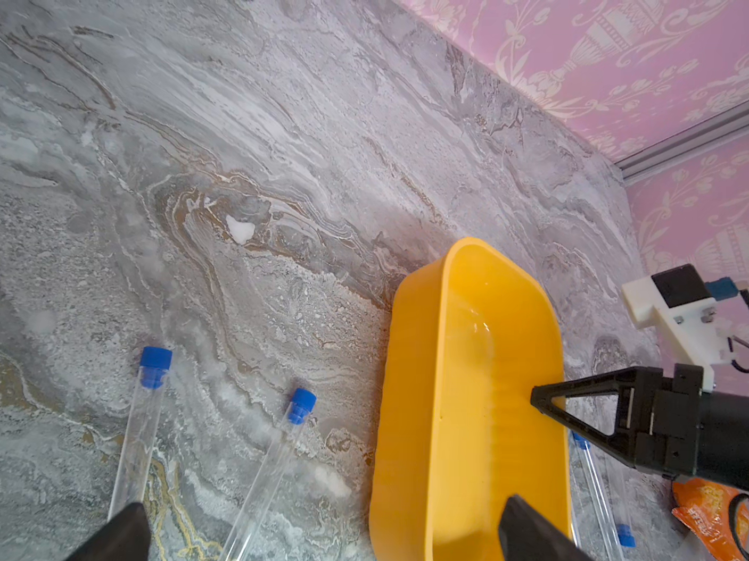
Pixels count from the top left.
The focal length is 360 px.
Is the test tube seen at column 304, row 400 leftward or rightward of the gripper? Left.
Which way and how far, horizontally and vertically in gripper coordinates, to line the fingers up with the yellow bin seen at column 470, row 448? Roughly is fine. 13 cm to the right, then 16 cm down.
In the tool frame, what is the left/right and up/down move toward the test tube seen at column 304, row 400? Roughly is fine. 1 cm to the left, then 7 cm down.
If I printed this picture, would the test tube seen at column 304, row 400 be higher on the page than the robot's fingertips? Yes.
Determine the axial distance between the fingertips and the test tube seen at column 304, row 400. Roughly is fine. 13 cm.
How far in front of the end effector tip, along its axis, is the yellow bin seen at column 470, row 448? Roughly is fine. 17 cm.
